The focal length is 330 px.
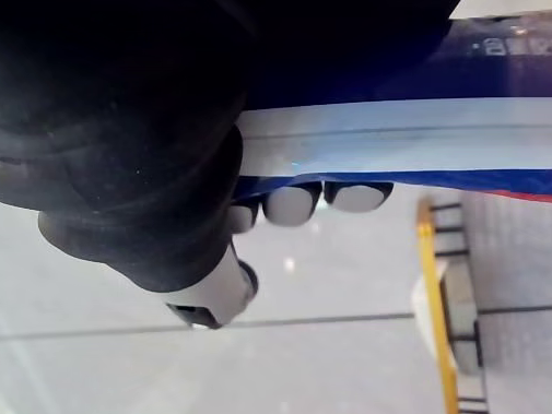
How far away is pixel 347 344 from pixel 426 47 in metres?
0.607

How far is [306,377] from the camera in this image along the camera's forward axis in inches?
26.36

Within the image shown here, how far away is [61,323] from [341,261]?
0.713 m

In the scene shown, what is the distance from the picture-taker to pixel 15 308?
2.681 ft

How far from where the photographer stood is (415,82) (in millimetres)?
95

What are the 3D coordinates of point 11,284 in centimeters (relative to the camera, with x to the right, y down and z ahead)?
(-67.1, 19.7, 78.6)

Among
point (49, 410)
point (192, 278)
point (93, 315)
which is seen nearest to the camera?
point (192, 278)

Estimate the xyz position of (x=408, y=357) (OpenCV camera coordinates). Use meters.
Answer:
(0.232, 0.267, 0.582)

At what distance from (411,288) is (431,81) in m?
0.510

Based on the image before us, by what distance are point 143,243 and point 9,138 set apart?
0.032 meters

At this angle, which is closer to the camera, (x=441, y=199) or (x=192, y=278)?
(x=192, y=278)

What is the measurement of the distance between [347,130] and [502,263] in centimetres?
48.9

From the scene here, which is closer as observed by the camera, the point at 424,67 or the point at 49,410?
the point at 424,67

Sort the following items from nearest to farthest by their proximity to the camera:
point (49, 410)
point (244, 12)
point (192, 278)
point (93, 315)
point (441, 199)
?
point (244, 12)
point (192, 278)
point (441, 199)
point (93, 315)
point (49, 410)

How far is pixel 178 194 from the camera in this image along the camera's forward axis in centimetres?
6.9

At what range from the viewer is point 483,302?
0.506 m

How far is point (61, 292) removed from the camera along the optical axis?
74.2cm

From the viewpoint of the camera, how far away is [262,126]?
0.311 ft

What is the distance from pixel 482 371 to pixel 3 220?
0.951m

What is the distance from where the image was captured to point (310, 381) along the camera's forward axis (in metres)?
0.670

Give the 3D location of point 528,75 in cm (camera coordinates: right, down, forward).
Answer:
(6.9, -3.6, 9.6)

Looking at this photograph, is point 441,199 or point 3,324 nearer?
point 441,199

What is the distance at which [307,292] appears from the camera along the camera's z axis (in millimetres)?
622
